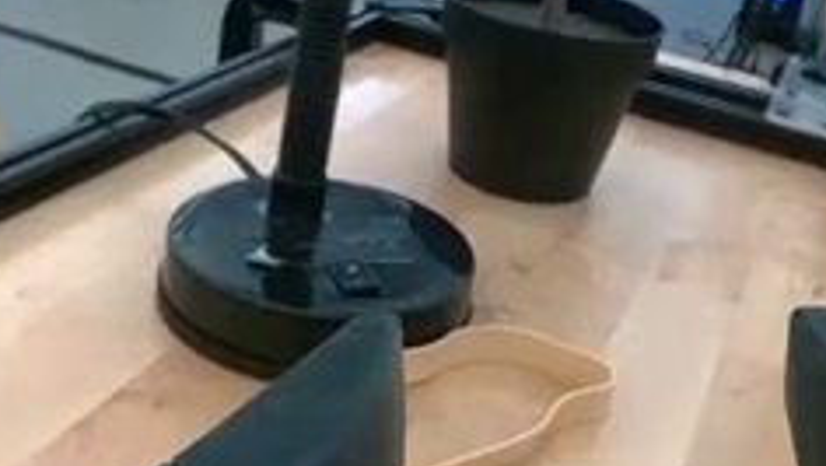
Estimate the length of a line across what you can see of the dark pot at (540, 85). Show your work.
True span ≈ 9.2 cm
Opposite edges: (451, 69), (624, 112)
Span in the image = √((624 - 451)² + (112 - 69)²) = 178 px
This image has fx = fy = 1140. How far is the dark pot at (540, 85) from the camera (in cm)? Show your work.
Depth = focal length · true span / span in the image = 1140 · 9.2 / 178 = 58.9 cm
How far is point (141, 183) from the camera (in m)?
0.54
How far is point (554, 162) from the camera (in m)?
0.59
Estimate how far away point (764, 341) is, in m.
0.51
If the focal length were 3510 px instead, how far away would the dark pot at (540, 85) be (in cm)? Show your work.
Depth = focal length · true span / span in the image = 3510 · 9.2 / 178 = 181.4 cm
